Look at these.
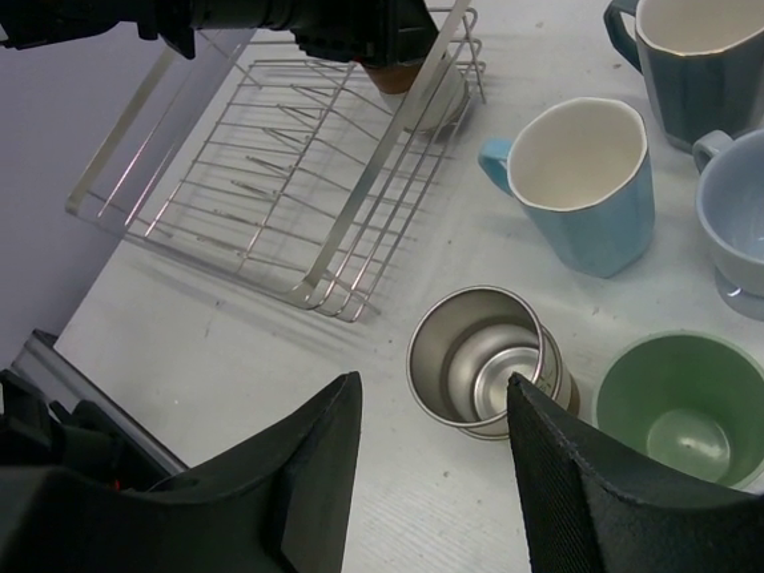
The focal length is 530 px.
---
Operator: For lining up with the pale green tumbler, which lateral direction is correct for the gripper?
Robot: Right
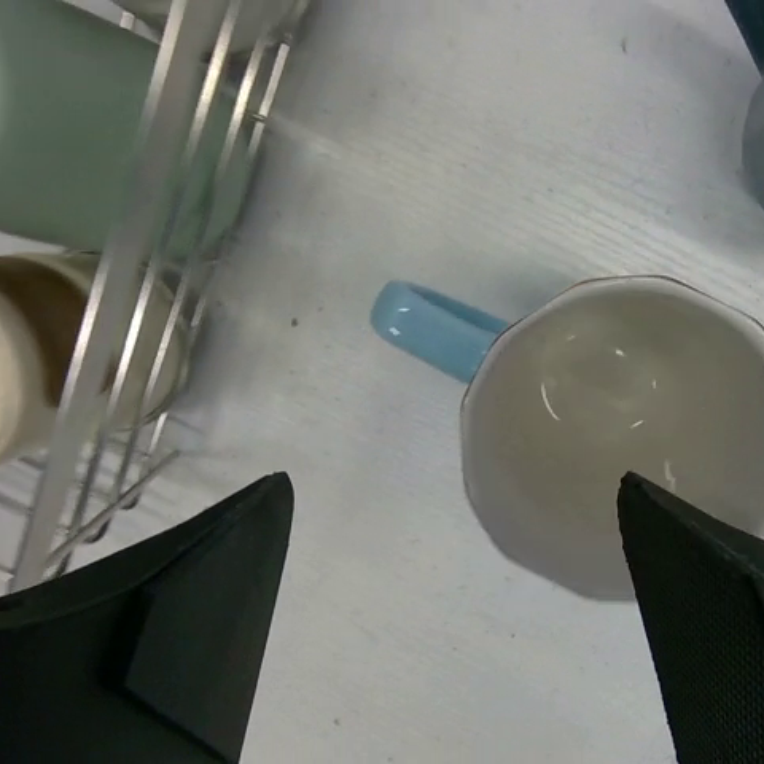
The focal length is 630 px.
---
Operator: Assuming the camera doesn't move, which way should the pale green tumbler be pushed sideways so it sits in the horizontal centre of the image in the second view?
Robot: Right
